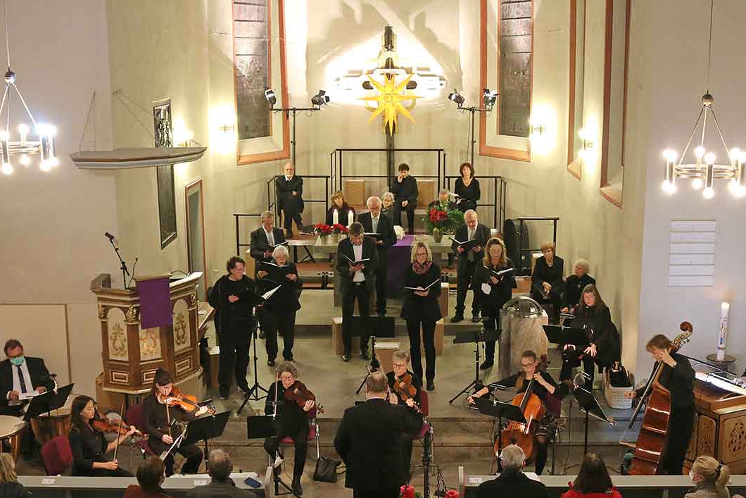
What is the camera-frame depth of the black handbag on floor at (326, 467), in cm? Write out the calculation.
Edge pixels: (326, 456), (322, 482)
True span across the view: about 23.3 cm
Apparent span = sqrt((326 - 322)^2 + (482 - 456)^2) = 26 px
Focal length: about 1080 px
Depth = focal length * true span / apparent span = 1080 * 23.3 / 26 = 967.8 cm
